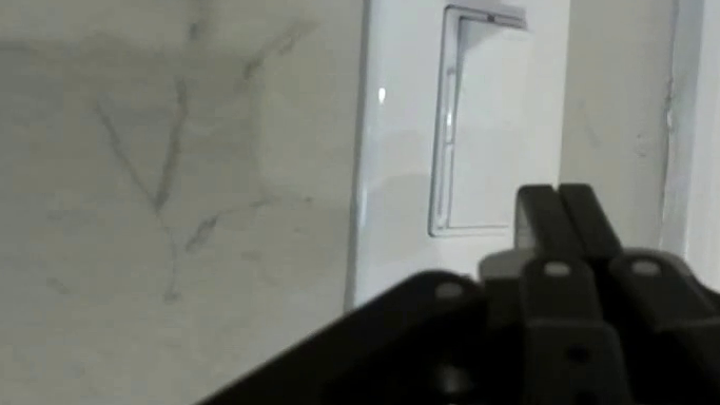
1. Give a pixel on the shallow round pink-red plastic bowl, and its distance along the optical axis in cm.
I can't find the shallow round pink-red plastic bowl in this picture.
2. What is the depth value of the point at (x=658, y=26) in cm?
I'd estimate 28.9 centimetres.
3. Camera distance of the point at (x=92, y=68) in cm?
The point at (x=92, y=68) sits about 17.3 centimetres away.
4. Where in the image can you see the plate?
(x=401, y=104)
